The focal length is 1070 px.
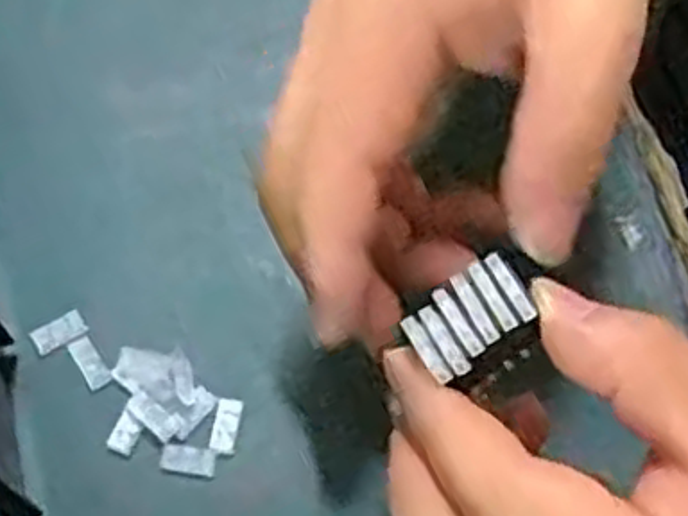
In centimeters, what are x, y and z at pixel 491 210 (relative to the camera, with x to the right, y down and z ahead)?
(4.1, -1.3, 29.5)

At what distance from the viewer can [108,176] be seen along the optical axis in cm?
35.2

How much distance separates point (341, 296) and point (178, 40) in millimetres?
165

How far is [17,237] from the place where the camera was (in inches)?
13.39

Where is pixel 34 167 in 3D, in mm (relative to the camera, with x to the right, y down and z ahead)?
(-100, -29, 352)

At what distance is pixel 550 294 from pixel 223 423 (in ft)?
0.369

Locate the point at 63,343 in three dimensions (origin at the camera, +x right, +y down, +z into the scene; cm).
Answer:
(-8.4, 2.6, 32.3)

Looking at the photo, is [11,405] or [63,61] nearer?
[11,405]

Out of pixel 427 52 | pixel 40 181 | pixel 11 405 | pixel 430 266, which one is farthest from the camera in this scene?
pixel 40 181

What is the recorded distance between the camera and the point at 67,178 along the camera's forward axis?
0.352 metres

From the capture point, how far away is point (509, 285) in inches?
9.42

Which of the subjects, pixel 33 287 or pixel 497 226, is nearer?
pixel 497 226

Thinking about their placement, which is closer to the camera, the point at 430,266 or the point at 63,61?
the point at 430,266

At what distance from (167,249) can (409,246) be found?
0.290 feet

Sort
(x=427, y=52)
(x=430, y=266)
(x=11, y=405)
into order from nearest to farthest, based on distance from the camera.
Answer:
(x=427, y=52) → (x=430, y=266) → (x=11, y=405)

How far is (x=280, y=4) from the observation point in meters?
0.386

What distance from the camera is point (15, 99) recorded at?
0.367 m

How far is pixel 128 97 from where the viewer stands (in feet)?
1.205

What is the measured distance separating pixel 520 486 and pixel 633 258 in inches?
4.93

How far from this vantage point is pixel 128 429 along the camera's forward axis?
0.309m

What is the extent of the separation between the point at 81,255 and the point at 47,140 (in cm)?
4.6

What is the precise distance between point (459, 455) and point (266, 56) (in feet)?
0.609

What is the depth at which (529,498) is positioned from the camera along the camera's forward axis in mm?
227
